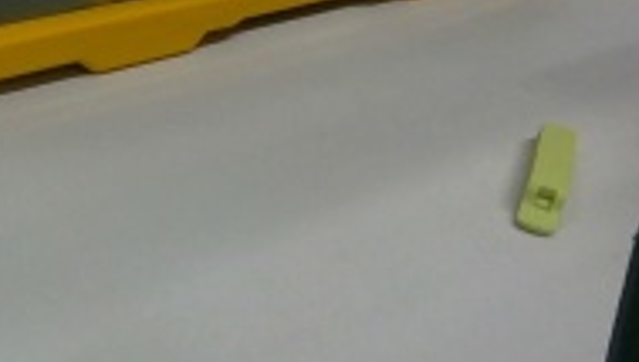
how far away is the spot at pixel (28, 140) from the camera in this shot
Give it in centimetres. 26.6 cm
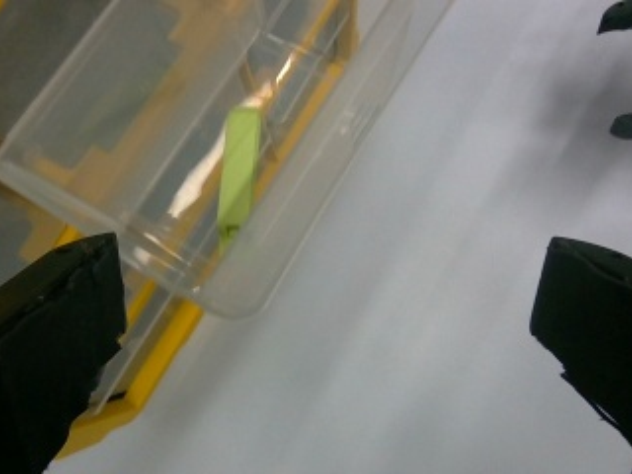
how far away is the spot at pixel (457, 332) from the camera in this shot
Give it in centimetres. 37.5 cm
